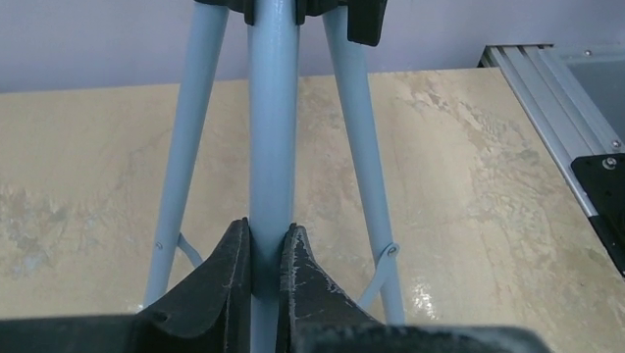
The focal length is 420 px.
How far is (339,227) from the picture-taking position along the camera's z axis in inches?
16.63

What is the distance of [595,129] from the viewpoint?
0.514 metres

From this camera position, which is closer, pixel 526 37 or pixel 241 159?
pixel 241 159

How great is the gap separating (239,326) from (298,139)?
1.345 feet

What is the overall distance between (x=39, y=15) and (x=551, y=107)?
61.8cm

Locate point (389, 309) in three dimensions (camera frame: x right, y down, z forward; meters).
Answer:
(0.048, 0.083, 0.270)

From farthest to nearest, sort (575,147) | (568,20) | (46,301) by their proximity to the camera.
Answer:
(568,20), (575,147), (46,301)

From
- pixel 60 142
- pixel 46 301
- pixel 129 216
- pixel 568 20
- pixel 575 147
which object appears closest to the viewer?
pixel 46 301

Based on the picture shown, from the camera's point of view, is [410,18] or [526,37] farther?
[526,37]

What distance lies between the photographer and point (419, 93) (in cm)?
54.1

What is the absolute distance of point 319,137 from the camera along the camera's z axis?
48.7 cm

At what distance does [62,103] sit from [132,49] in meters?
0.107

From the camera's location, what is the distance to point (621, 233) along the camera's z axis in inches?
16.88

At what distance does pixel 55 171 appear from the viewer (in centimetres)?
43.6

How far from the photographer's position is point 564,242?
0.431m

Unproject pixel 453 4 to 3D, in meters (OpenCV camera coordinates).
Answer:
(0.175, -0.214, 0.525)

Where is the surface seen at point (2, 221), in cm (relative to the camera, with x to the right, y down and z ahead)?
(-30.7, 4.4, 39.9)

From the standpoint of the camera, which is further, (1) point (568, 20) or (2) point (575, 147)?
(1) point (568, 20)

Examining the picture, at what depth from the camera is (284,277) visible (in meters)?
0.096

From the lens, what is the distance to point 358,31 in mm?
134

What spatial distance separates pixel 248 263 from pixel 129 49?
470 millimetres

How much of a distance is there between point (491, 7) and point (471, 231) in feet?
0.974

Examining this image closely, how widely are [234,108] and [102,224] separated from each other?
198 millimetres
